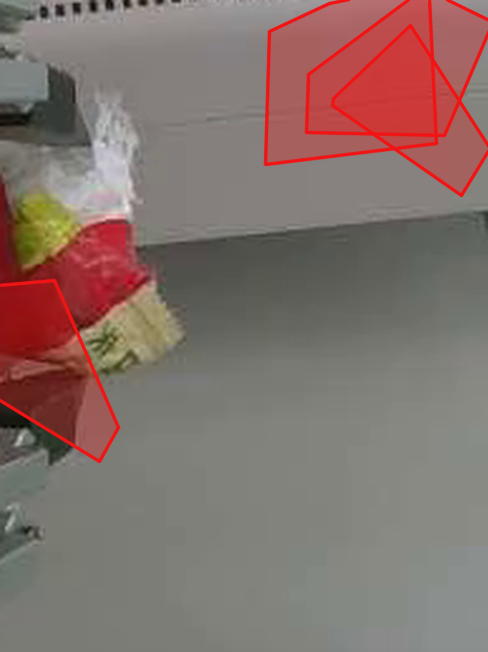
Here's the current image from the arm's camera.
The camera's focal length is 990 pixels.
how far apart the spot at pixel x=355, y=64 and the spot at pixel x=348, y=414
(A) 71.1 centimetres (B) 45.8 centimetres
(B) 45.8 centimetres
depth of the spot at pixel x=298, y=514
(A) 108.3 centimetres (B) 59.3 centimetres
(A) 108.3 centimetres
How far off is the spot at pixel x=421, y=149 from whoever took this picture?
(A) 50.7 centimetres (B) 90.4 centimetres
(B) 90.4 centimetres
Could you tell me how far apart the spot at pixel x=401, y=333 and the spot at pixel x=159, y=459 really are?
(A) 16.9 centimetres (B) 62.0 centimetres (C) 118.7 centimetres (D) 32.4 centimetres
(D) 32.4 centimetres
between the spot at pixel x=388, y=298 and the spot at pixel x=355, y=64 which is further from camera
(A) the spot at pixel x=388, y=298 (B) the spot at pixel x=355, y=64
(A) the spot at pixel x=388, y=298
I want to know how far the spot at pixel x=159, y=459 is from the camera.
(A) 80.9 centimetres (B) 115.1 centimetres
(B) 115.1 centimetres
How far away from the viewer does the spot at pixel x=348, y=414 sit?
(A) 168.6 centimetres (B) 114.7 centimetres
(B) 114.7 centimetres
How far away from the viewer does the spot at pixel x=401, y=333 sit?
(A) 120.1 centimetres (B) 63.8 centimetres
(A) 120.1 centimetres
